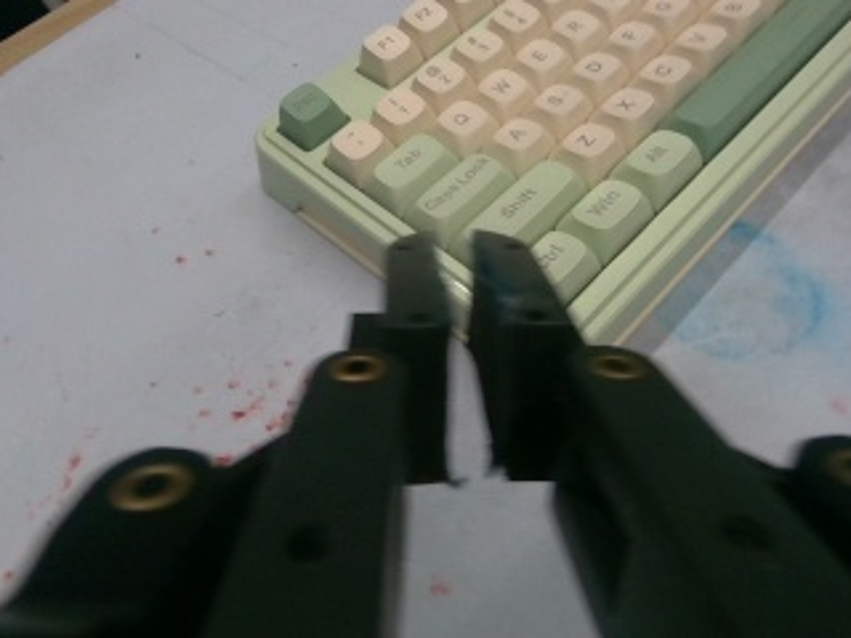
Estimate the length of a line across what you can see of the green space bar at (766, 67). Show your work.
Physical span ≈ 1.7 cm
Endpoints: (745, 45), (782, 83)
Span in pixels = √((782 - 745)² + (83 - 45)²) = 53 px
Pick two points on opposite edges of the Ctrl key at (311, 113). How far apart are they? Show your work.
Physical span ≈ 2.0 cm
Endpoints: (287, 138), (328, 96)
Span in pixels = √((328 - 287)² + (138 - 96)²) = 59 px
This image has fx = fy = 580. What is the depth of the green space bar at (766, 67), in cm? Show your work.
Depth = focal length · physical span / span in pixels = 580 · 1.7 / 53 = 18.6 cm
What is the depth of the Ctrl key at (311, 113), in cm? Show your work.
Depth = focal length · physical span / span in pixels = 580 · 2.0 / 59 = 19.7 cm
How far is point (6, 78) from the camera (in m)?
0.33
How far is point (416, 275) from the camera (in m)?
0.10
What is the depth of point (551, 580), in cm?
13.6
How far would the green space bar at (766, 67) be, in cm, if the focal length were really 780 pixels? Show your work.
Depth = focal length · physical span / span in pixels = 780 · 1.7 / 53 = 25.0 cm
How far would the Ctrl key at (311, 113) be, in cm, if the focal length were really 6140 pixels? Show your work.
Depth = focal length · physical span / span in pixels = 6140 · 2.0 / 59 = 208.1 cm
